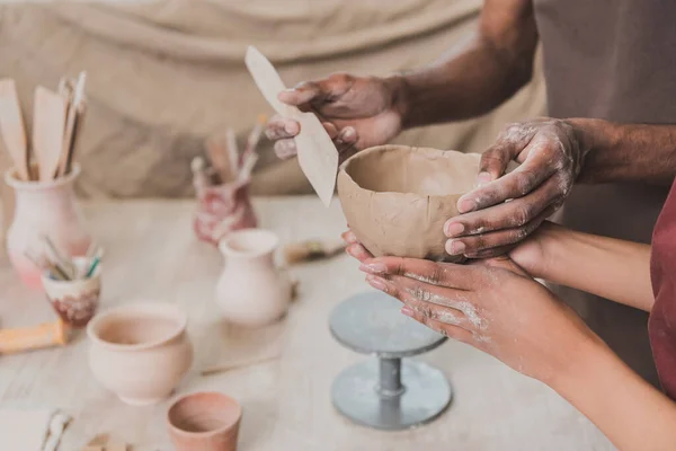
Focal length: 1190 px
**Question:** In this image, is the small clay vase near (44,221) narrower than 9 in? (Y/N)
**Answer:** Y

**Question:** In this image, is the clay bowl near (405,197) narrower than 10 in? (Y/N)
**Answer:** Y

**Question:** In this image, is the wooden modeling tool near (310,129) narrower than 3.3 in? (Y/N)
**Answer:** Y

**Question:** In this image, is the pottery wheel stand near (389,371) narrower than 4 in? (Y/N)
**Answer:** N

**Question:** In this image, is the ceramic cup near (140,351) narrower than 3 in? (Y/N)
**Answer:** N

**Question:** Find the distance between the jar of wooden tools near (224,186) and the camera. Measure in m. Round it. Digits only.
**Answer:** 1.91

